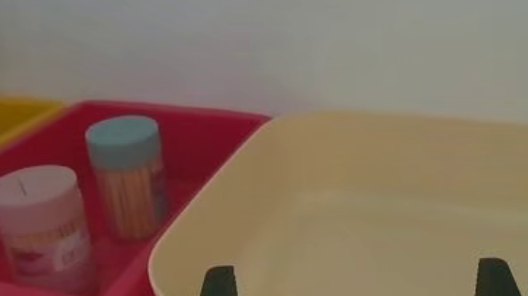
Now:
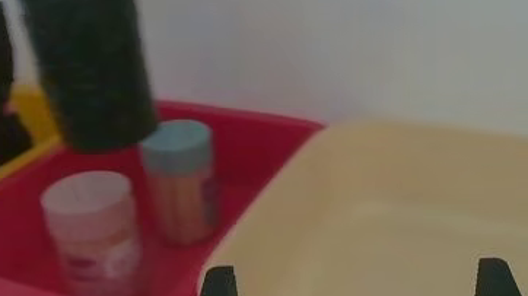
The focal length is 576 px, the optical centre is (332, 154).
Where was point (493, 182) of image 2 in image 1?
[435, 166]
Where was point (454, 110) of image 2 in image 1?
[395, 97]
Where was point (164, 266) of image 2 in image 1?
[114, 260]
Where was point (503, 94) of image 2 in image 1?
[441, 79]
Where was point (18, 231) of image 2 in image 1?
out of view
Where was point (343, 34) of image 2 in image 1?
[285, 27]
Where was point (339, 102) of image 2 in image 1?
[284, 94]
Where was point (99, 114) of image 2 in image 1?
moved
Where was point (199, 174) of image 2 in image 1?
[146, 167]
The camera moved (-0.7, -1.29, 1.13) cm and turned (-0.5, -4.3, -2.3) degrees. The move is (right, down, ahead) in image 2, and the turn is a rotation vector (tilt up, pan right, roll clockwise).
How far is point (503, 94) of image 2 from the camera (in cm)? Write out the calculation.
In image 1: (441, 79)
Lens distortion: small
Corrected for the turn = (441, 79) rotated by (0.5, 4.3, 2.3) degrees = (490, 78)
Parallax in y = 78 − 94 = -16 px
Pixels from centre = 78 − 154 = -76 px
Depth = (focal length × move down − pixels from centre × move ahead) / parallax = (576 × (-1.29) − (-76) × 1.13) / (-16) = (-743.04 − (-85.88)) / (-16) = -657.16 / (-16) = 41.1 cm
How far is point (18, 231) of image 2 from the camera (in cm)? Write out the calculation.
In image 1: out of view, so can't triangulate
Estimated depth ≈ 38.3 cm
